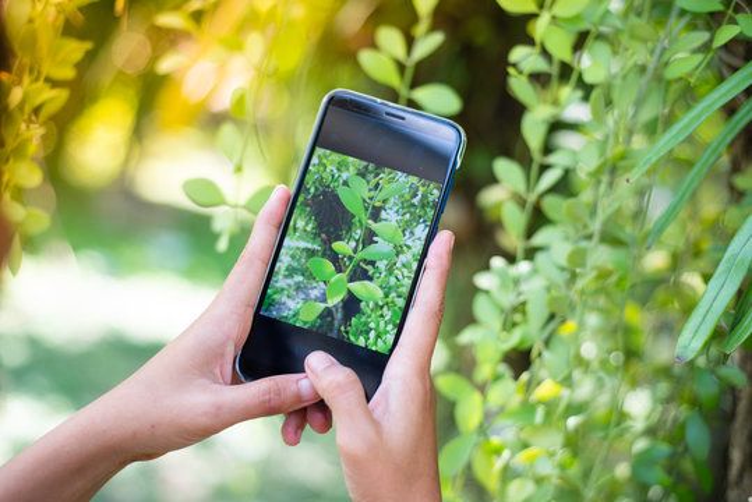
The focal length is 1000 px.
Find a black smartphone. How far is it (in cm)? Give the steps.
Pixel: (353, 237)
Edge pixels: (297, 371), (406, 109)
Size in the image = sqrt((406 - 297)^2 + (371 - 109)^2) = 284 px
Physical size ≈ 14.1 cm
Distance from the camera = focal length * physical size / size in the image = 1000 * 14.1 / 284 = 49.6 cm
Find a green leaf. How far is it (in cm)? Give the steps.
Pixel: (437, 99)
Edge pixels: (410, 91), (461, 106)
Size in the image = sqrt((461 - 410)^2 + (106 - 91)^2) = 53 px
Physical size ≈ 2.7 cm
Distance from the camera = focal length * physical size / size in the image = 1000 * 2.7 / 53 = 50.9 cm
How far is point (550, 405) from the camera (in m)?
0.521
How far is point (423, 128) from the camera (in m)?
0.503
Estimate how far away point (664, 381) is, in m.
0.590
